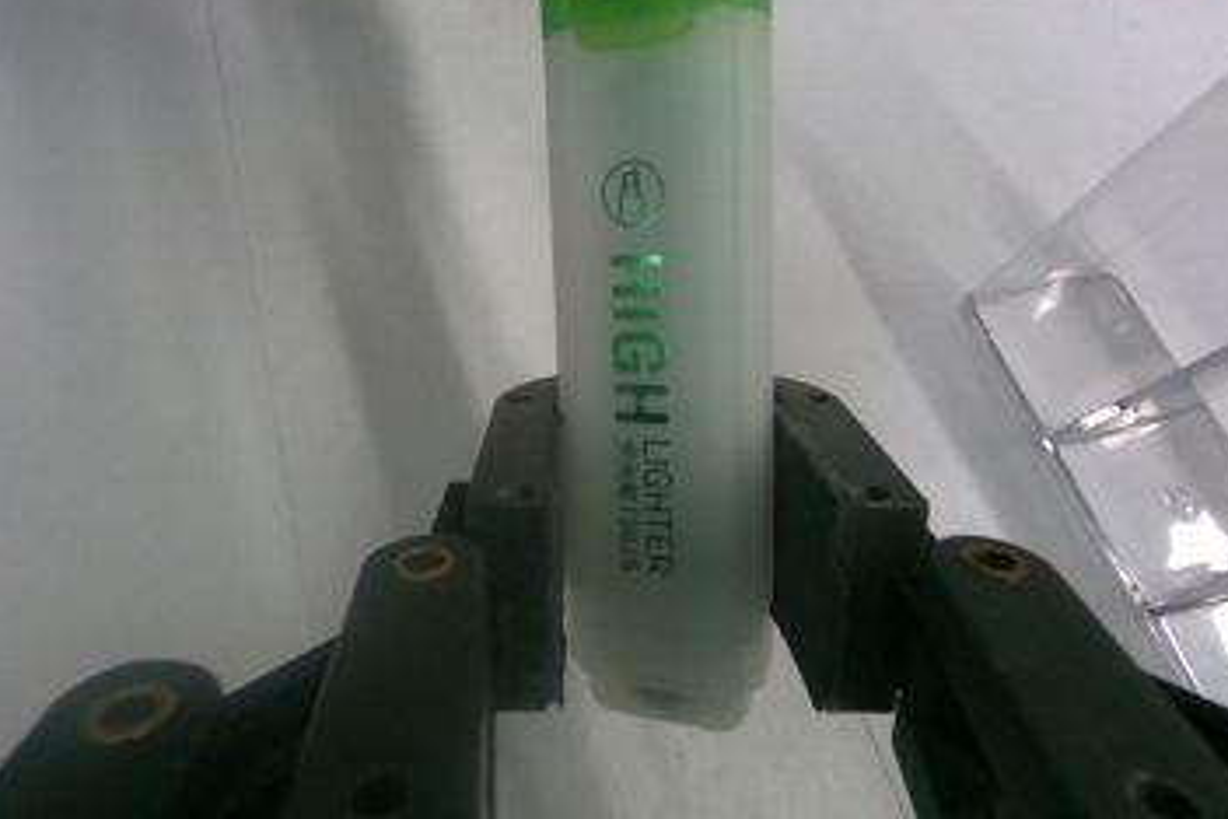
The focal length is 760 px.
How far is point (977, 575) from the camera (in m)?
0.067
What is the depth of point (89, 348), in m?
0.138
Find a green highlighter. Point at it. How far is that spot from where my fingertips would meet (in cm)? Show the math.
Where the fingertips would meet: pixel (653, 442), depth ≈ 11.2 cm
Green highlighter: pixel (652, 40), depth ≈ 7.7 cm
Ahead = object depth − fingertip depth = 7.7 − 11.2 = -3.5 cm
Right of the fingertips ≈ -0.3 cm
Down from the fingertips ≈ -4.3 cm
Distance = √(ahead² + right² + down²) = √((-3.5)² + (-0.3)² + (-4.3)²) = 5.6 cm
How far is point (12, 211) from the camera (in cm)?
14.6
